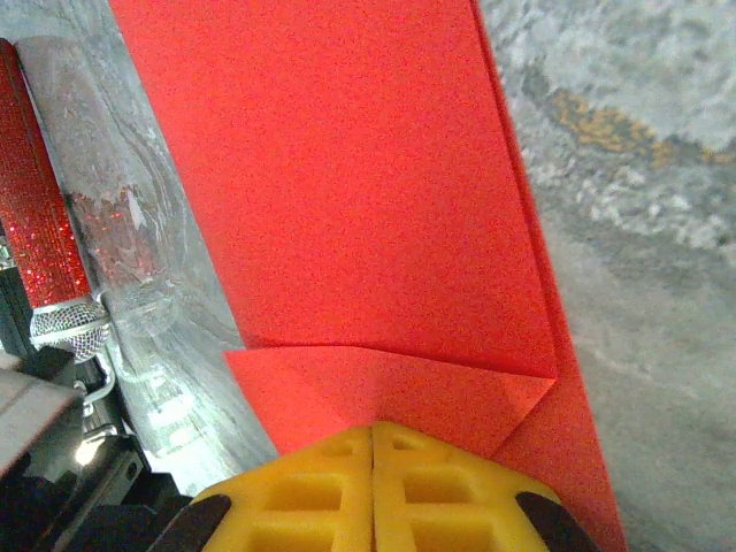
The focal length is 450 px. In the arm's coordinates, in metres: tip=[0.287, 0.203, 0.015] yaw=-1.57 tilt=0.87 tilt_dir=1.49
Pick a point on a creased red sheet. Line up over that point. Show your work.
Creased red sheet: pixel (338, 132)
Where the gripper would land: (383, 440)
Offset right in the image ~ -0.008 m
Offset up in the image ~ 0.062 m
Image right, in the arm's axes = (cos(yaw), sin(yaw)) = (cos(-1.57), sin(-1.57)) = (0.001, -1.000)
Image up, in the arm's axes = (-sin(yaw), cos(yaw)) = (1.000, 0.001)
Move = offset right * image right + offset up * image up = -0.008 * (0.001, -1.000) + 0.062 * (1.000, 0.001) = (0.062, 0.008) m
Target = tip + move = (0.287, 0.203) + (0.062, 0.008) = (0.349, 0.211) m
Length of the move = sqrt(0.062**2 + 0.008**2) = 0.063 m
Lined up to begin with (within 0.02 m)? 0.063 >= 0.02, so no
